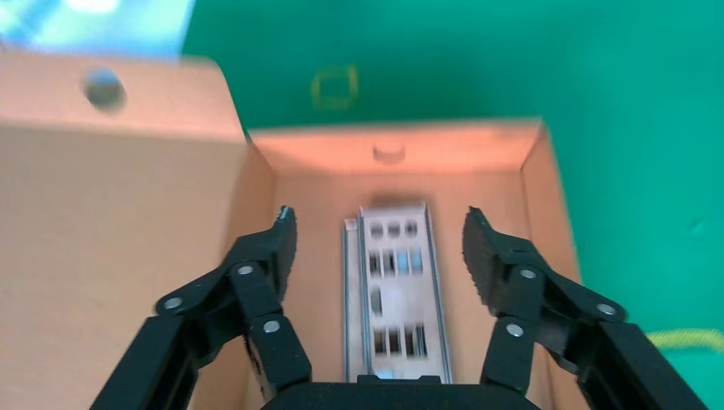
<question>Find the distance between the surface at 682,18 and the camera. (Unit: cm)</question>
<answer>30.0 cm.</answer>
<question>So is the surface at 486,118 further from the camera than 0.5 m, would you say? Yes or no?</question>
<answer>No.</answer>
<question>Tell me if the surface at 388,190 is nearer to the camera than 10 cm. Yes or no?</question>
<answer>No.</answer>
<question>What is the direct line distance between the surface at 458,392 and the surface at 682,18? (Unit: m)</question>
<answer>0.381 m.</answer>
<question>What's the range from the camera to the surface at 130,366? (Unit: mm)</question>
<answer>84 mm.</answer>
